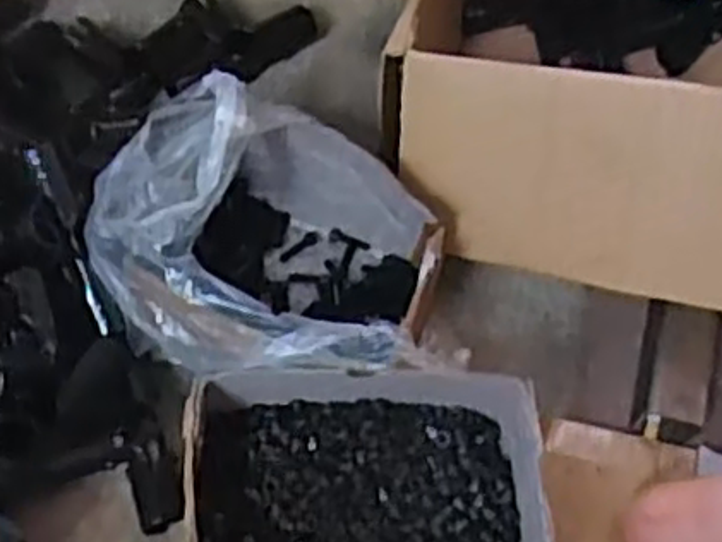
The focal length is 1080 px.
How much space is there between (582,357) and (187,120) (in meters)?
0.326

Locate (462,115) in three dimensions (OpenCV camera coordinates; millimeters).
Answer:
(67, -104, 755)

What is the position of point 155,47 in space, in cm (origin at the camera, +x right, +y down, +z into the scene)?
(-16.3, -17.6, 85.8)

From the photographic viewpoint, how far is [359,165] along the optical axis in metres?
0.774

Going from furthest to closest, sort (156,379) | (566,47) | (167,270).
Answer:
(566,47)
(156,379)
(167,270)

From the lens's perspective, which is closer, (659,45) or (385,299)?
(385,299)

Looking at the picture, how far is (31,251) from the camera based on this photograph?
0.672 m

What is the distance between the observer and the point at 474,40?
0.932 metres

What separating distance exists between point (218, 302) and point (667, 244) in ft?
1.001

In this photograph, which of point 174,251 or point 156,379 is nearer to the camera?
point 174,251

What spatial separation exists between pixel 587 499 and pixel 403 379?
164 mm

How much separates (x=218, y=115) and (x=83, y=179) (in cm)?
9.8

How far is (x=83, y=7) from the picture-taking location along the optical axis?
0.919 m

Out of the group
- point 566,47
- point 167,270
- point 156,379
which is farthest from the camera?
point 566,47

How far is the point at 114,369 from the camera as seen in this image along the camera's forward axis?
69.4 centimetres

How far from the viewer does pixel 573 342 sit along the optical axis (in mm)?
796

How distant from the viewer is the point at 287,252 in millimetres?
809

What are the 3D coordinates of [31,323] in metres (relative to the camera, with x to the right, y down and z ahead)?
(-0.206, 0.032, 0.660)

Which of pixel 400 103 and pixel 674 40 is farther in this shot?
pixel 674 40

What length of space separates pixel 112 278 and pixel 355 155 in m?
0.200

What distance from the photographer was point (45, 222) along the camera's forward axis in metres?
0.686

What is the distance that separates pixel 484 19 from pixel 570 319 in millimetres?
276

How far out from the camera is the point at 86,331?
2.240 ft
